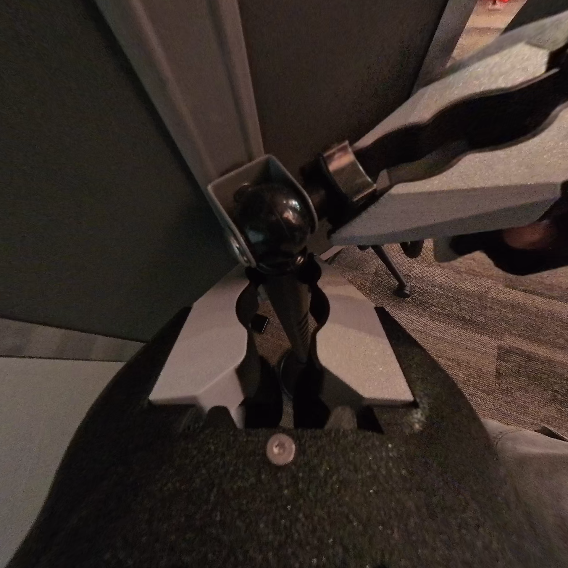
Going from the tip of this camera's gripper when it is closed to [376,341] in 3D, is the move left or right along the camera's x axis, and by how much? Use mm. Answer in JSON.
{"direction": "right", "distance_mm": 31}

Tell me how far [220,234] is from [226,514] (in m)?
0.106

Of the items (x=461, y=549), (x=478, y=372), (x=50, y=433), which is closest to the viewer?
(x=461, y=549)

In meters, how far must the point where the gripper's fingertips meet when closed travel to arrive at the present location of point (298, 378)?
0.881

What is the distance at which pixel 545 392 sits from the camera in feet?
2.899

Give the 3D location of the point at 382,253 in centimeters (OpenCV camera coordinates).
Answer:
(41.8, -13.1, 100.9)

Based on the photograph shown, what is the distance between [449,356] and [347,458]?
3.806ft

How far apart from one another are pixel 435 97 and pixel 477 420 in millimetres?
116

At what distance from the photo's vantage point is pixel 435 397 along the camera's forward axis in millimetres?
64

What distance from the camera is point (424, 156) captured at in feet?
0.349

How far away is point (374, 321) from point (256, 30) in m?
0.095

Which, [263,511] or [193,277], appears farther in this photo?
[193,277]

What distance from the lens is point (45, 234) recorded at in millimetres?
74

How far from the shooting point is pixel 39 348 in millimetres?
113

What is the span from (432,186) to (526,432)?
463mm

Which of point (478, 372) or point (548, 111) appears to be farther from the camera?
point (478, 372)

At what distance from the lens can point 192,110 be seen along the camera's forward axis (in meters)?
0.067

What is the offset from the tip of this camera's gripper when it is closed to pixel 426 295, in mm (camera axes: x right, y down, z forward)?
(645, 69, 925)

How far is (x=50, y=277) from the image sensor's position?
3.44 inches

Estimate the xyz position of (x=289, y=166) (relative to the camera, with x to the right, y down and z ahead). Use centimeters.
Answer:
(0.3, -5.6, 11.4)

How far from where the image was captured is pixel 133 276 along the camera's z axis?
10.8 cm

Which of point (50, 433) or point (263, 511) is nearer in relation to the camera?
point (263, 511)

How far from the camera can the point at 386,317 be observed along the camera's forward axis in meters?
0.090

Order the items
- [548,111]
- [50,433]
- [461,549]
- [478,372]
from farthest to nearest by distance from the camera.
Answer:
[478,372], [50,433], [548,111], [461,549]

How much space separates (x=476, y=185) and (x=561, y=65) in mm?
70

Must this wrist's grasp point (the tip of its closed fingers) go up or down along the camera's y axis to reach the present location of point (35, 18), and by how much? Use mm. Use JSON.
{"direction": "up", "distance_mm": 35}

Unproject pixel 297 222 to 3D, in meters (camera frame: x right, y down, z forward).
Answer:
(0.004, -0.021, 0.081)
